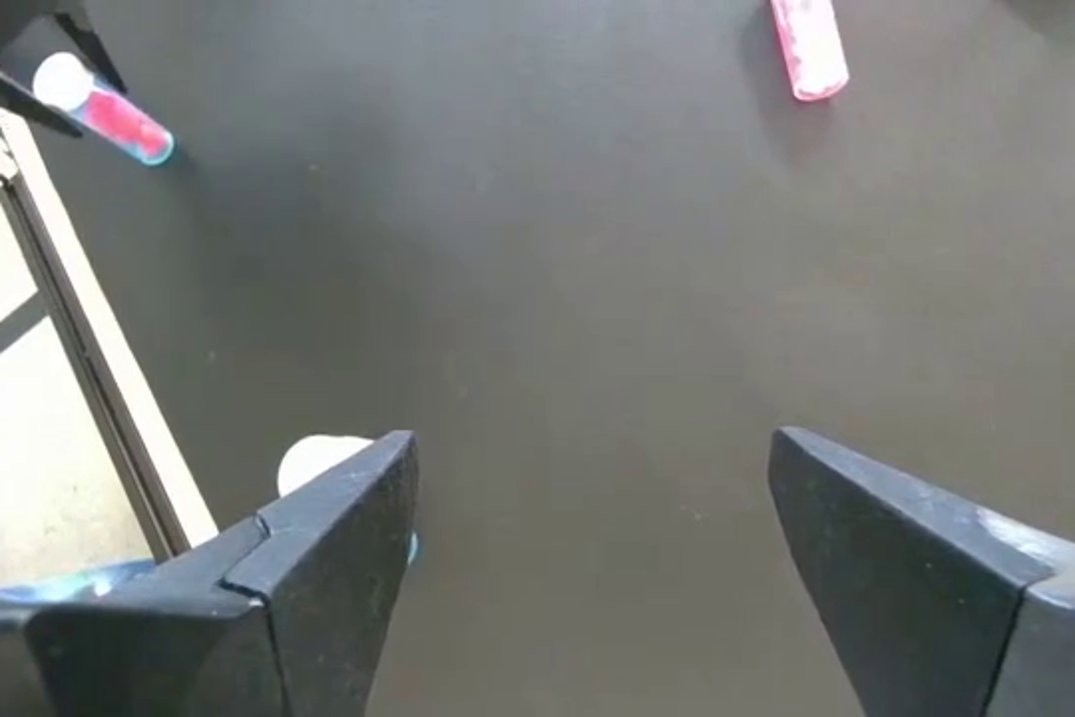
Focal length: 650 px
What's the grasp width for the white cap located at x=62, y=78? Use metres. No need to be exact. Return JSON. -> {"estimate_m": 0.03}
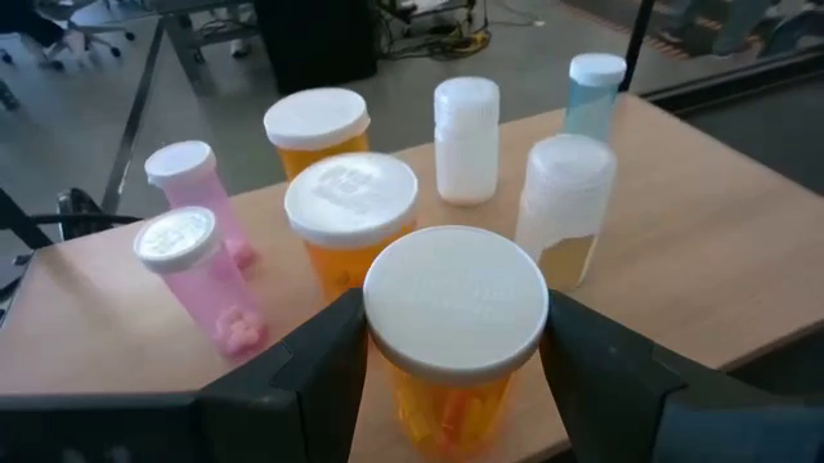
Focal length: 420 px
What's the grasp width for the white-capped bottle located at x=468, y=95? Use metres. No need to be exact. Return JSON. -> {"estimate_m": 0.03}
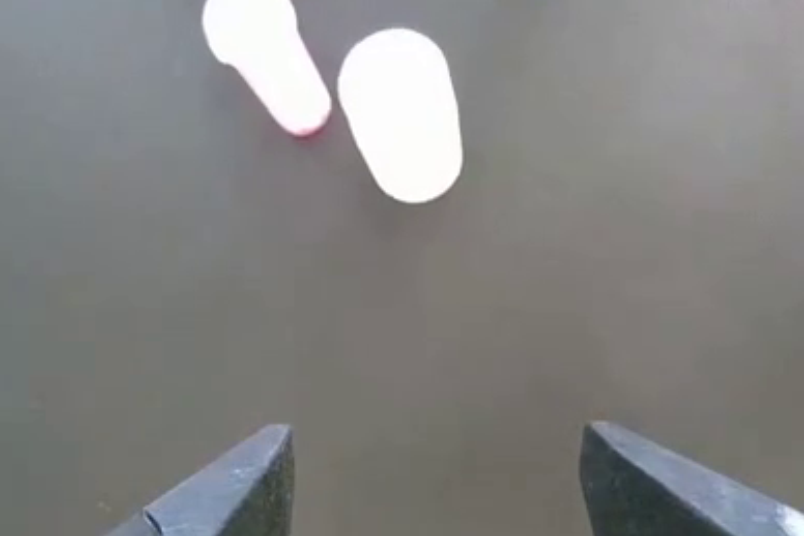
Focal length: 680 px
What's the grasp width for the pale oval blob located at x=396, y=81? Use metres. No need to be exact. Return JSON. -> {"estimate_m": 0.03}
